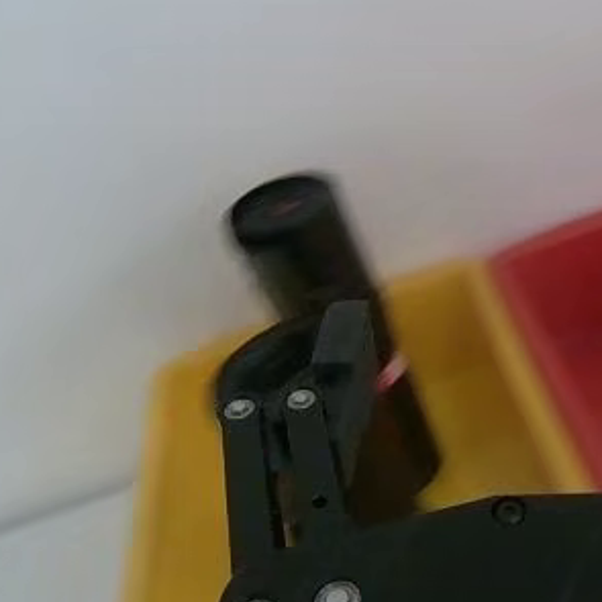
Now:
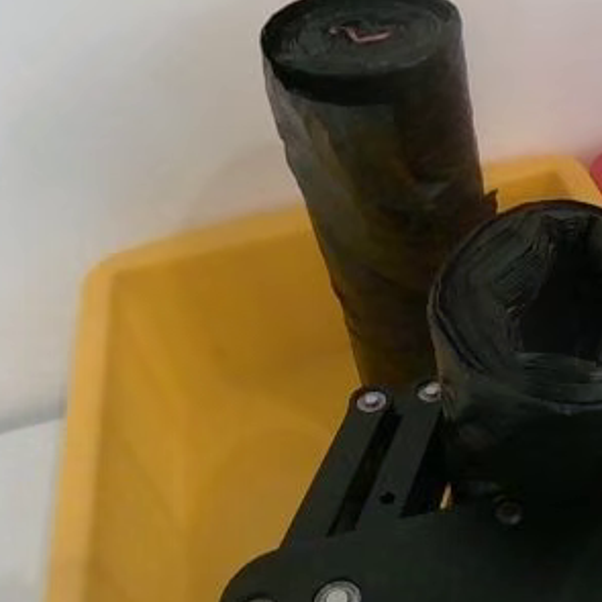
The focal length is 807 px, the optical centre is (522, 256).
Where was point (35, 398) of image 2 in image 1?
[125, 464]
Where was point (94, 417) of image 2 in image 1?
[154, 454]
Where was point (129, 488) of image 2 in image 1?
[177, 499]
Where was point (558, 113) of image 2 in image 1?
[457, 230]
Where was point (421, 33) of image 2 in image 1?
[314, 201]
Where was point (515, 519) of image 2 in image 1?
on the gripper
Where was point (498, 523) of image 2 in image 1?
on the gripper
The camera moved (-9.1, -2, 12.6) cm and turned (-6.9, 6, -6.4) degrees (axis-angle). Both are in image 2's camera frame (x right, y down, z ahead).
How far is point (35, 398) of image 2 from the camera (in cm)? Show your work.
In image 1: (125, 464)
Lens distortion: too large to triangulate
Depth by eye ≈ 31.1 cm
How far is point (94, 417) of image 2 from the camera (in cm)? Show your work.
In image 1: (154, 454)
Lens distortion: small
With the camera's turn undone = (154, 454) rotated by (6.9, -6, 6.4) degrees = (39, 314)
Shift in y = 314 - 417 = -103 px
Pixels from centre = 314 - 256 = 58 px
Depth = (focal length * move down - pixels from centre * move ahead) / shift = (807 * (-2) - 58 * 12.6) / (-103) = (-1614 - 730.8) / (-103) = -2344.8 / (-103) = 22.8 cm
